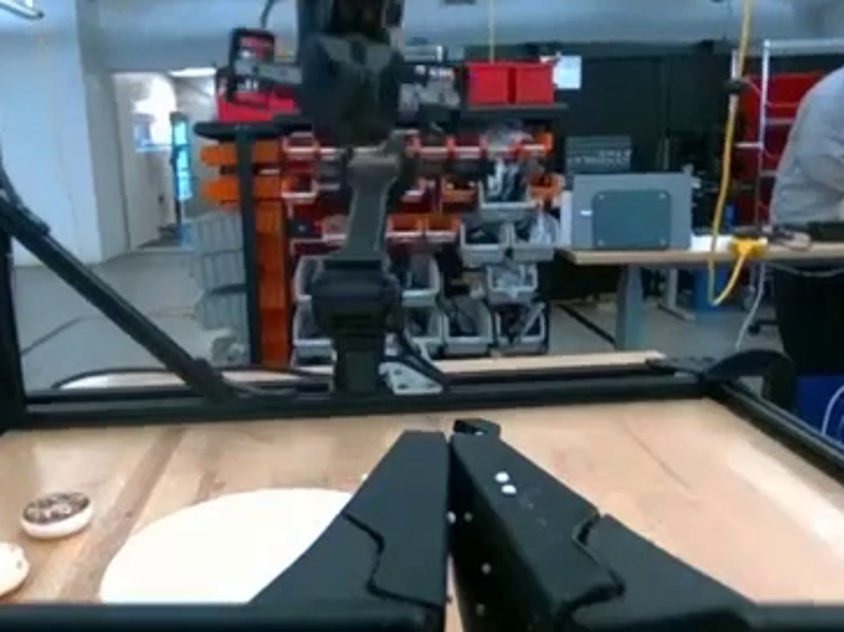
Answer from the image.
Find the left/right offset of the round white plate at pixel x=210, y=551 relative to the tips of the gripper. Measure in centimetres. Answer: Probably 11.6 cm to the left.
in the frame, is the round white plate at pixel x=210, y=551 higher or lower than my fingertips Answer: The round white plate at pixel x=210, y=551 is lower in the frame.
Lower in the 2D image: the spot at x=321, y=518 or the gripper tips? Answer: The spot at x=321, y=518 is lower in the 2D image.
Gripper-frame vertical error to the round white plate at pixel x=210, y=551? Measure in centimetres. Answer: Move 25.4 cm down.
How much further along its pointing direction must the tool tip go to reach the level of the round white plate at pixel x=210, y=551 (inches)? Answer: Still 12.0 in.
